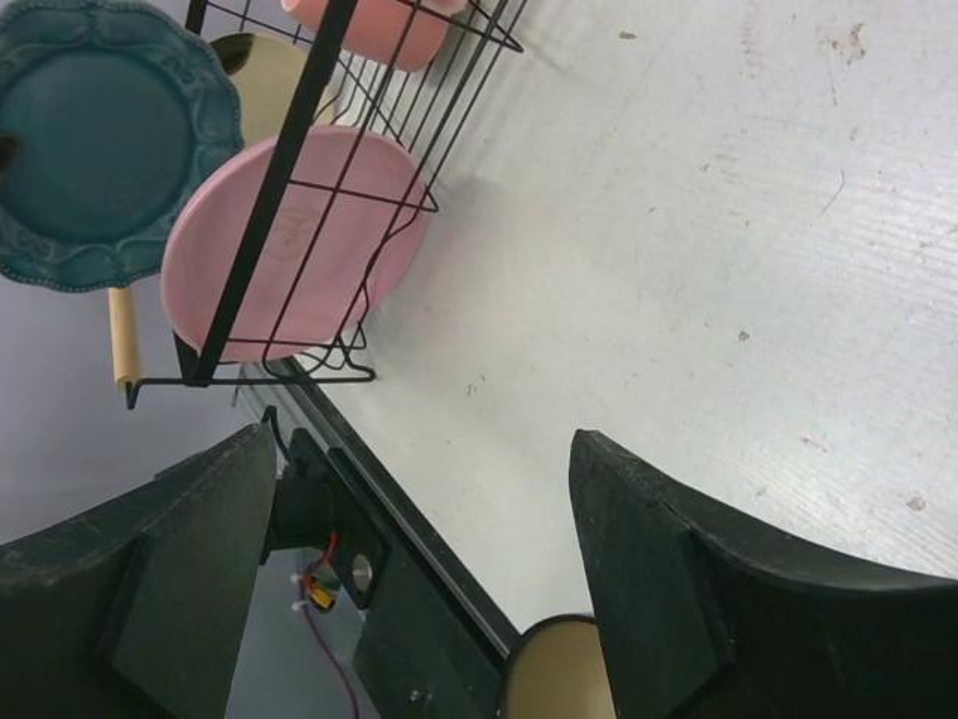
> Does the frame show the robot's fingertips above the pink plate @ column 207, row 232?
No.
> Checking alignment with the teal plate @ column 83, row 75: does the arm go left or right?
Left, judging by the image.
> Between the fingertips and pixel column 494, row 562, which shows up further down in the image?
Pixel column 494, row 562 is further down in the image.
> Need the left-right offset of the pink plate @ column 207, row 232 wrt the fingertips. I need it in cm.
Roughly 13.1 cm left.
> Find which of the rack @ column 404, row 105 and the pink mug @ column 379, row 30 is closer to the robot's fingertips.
The pink mug sits closer.
